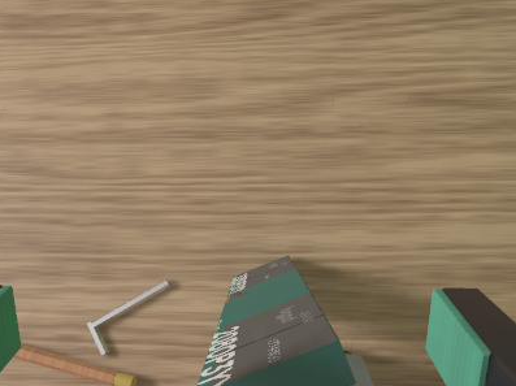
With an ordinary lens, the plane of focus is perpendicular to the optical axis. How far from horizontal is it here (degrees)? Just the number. 17
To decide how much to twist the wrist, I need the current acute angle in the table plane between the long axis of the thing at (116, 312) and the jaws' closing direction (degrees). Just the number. 30
